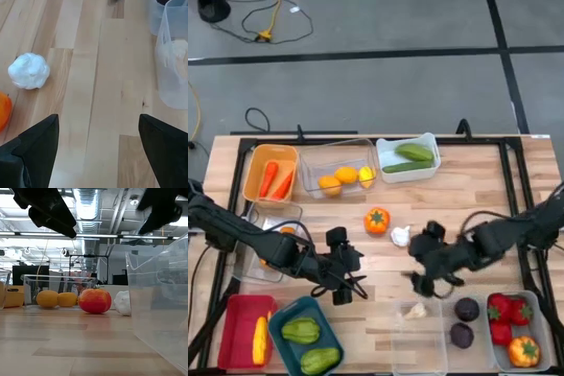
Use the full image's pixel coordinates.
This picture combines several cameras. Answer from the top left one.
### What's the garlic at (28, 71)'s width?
5.8 cm

